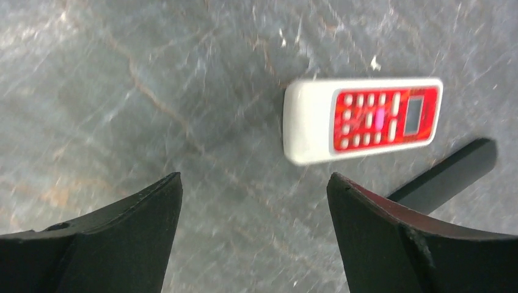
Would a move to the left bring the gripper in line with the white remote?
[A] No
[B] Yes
[A]
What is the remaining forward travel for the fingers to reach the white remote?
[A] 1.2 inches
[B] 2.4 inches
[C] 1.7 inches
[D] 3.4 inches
[C]
